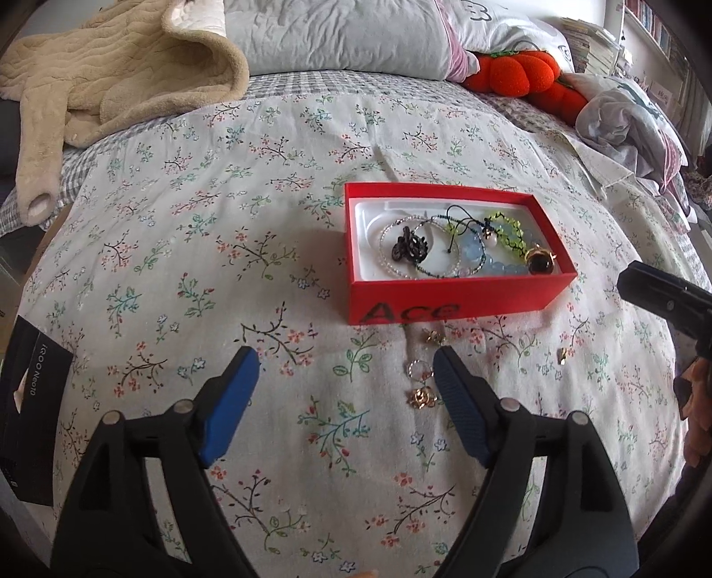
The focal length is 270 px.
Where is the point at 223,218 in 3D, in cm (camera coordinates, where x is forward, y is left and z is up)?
(25.0, 12.0, 6.2)

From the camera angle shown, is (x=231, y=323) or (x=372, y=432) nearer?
(x=372, y=432)

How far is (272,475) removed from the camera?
133 mm

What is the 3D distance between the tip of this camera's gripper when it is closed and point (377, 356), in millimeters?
60

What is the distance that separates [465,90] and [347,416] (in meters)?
0.800

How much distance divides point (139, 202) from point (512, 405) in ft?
1.345

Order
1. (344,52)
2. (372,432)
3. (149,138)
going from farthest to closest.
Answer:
(344,52), (149,138), (372,432)

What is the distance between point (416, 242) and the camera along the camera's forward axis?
18.1cm

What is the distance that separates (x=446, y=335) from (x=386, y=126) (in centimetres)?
31.6

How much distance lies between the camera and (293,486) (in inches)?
5.11

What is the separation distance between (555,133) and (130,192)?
0.791 meters

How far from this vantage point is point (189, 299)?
7.81 inches

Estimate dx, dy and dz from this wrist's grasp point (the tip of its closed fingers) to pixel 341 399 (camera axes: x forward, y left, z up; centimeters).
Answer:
(3.3, 0.2, -4.2)

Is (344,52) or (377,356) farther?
(344,52)

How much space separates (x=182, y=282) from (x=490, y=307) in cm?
25.1

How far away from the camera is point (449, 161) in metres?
0.346

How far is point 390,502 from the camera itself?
0.406 feet

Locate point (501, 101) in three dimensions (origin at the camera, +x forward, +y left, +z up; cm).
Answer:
(54.6, -43.6, 49.5)

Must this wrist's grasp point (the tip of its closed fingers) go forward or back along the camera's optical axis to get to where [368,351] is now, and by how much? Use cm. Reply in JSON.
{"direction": "forward", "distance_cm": 5.3}

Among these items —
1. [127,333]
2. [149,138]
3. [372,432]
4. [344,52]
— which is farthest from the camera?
[344,52]

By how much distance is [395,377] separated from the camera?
17.5 centimetres

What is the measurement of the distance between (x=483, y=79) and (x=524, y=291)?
739 mm

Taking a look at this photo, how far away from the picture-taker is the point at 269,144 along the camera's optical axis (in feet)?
1.140

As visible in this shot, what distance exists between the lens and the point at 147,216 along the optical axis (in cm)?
24.9

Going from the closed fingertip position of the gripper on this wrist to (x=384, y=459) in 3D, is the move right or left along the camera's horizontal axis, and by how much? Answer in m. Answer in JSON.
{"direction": "right", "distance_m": 0.025}

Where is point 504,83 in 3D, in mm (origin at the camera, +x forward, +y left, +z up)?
(512, -446, 546)

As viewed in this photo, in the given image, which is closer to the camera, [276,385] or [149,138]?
[276,385]
